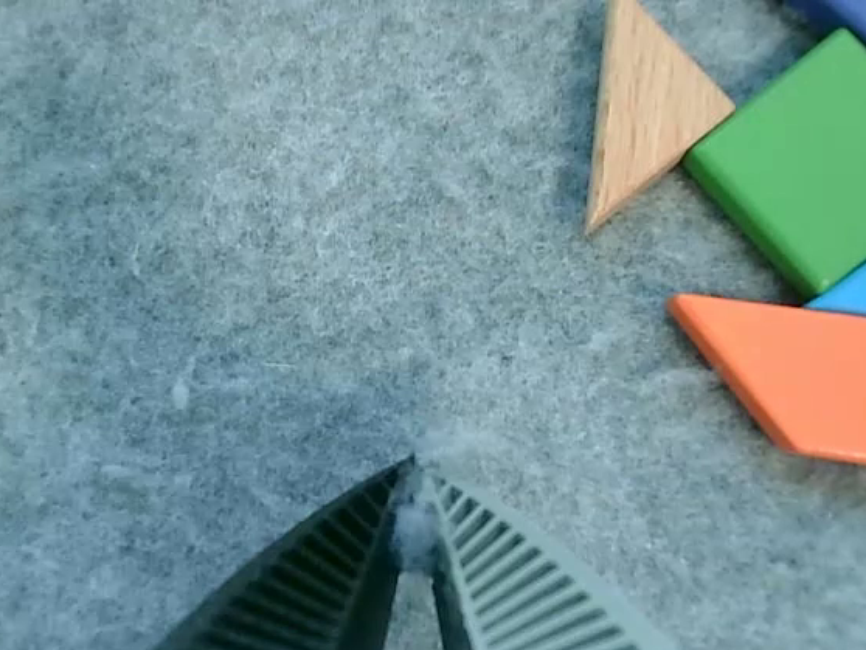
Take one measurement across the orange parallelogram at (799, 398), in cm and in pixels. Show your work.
Actual span: about 2.4 cm
Edge pixels: (792, 451), (812, 311)
Span in the image = sqrt((812 - 792)^2 + (451 - 311)^2) = 141 px
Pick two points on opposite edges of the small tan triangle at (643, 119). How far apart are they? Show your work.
Actual span: about 2.1 cm
Edge pixels: (596, 115), (713, 127)
Span in the image = sqrt((713 - 596)^2 + (127 - 115)^2) = 118 px
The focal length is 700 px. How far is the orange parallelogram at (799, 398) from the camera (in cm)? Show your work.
Depth = focal length * actual span / span in the image = 700 * 2.4 / 141 = 11.9 cm
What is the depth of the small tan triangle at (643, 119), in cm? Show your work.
Depth = focal length * actual span / span in the image = 700 * 2.1 / 118 = 12.5 cm
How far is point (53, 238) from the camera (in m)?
0.147
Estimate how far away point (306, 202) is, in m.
0.141
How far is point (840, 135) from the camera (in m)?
0.123
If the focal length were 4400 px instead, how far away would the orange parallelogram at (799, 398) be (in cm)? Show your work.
Depth = focal length * actual span / span in the image = 4400 * 2.4 / 141 = 74.9 cm
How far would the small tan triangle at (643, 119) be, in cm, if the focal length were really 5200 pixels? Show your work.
Depth = focal length * actual span / span in the image = 5200 * 2.1 / 118 = 92.5 cm
